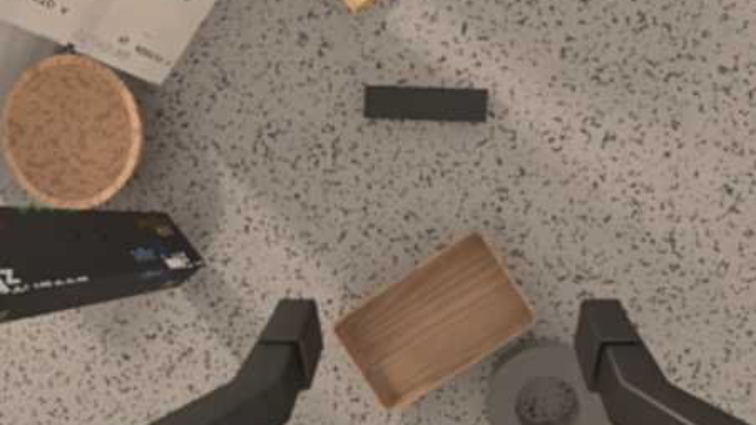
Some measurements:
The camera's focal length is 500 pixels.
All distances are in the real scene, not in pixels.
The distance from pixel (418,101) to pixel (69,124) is 20.0cm.
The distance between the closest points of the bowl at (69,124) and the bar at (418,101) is 11.5cm.
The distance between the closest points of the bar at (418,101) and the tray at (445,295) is 5.6cm.
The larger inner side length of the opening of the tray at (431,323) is 9.1cm.
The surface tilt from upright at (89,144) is 90 deg.
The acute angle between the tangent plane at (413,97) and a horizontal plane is 0 deg.
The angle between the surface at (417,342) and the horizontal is 0 deg.
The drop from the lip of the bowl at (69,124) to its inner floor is 1.8cm.
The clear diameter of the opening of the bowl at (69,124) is 7.2cm.
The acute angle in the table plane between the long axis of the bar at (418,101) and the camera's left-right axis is 3 deg.
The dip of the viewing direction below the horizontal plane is 78 deg.
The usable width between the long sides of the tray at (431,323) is 5.4cm.
